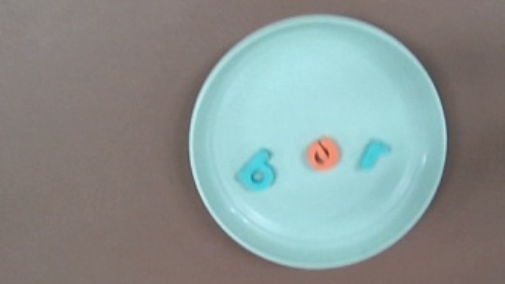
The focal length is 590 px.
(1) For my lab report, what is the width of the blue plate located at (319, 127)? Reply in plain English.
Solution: I'd say 19.9 cm.
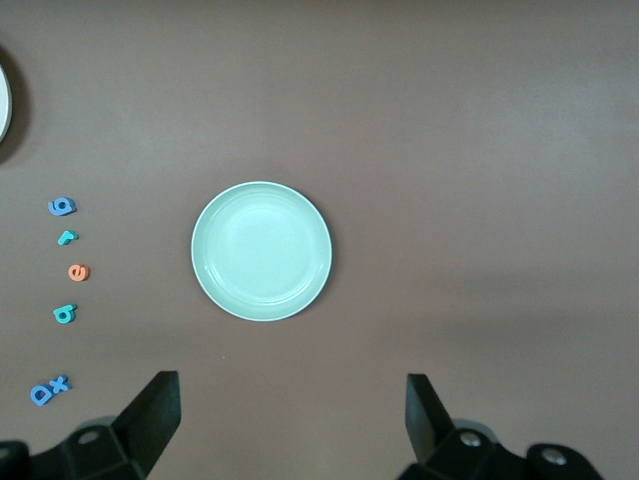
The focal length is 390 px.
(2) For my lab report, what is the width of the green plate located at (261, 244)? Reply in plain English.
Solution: I'd say 19.8 cm.
